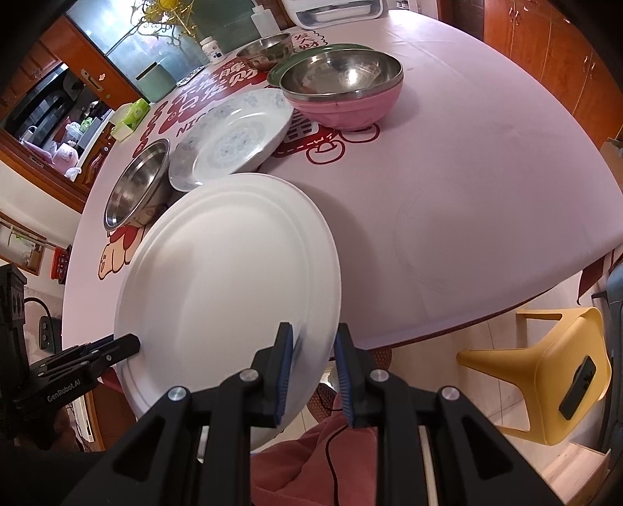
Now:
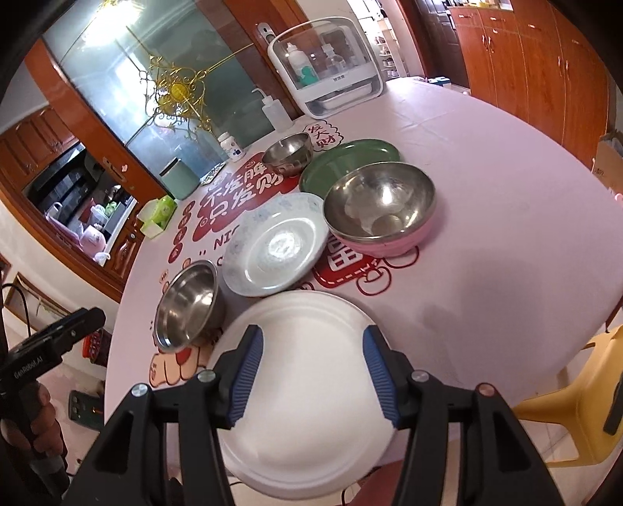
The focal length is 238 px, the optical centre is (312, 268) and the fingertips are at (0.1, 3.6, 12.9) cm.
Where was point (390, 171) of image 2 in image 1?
[359, 56]
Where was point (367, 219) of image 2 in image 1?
[327, 94]
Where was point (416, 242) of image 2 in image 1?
[374, 115]
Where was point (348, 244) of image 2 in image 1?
[299, 106]
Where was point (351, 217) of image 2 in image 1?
[309, 87]
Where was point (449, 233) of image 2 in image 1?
[416, 122]
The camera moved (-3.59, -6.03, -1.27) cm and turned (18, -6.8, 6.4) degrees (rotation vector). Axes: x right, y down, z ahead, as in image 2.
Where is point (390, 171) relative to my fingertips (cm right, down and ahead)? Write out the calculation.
Match in image 1: (359, 56)
Lens distortion: too large to triangulate
Depth by eye ≈ 25.0 cm
Right of the camera ≈ 9.0 cm
Down from the camera ≈ -11.2 cm
Offset = (right, down, depth) − fingertips = (9.0, -11.2, 25.0) − (0.1, 3.6, 12.9) = (8.9, -14.8, 12.1) cm
If I closed now, would that point be between the fingertips? no
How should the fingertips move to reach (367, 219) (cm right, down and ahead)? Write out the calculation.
Match in image 1: (327, 94)
Lens distortion: too large to triangulate
Depth by eye ≈ 26.0 cm
Right of the camera ≈ 6.2 cm
Down from the camera ≈ -5.5 cm
Offset = (right, down, depth) − fingertips = (6.2, -5.5, 26.0) − (0.1, 3.6, 12.9) = (6.1, -9.1, 13.1) cm
If I closed now, would that point be between the fingertips? no
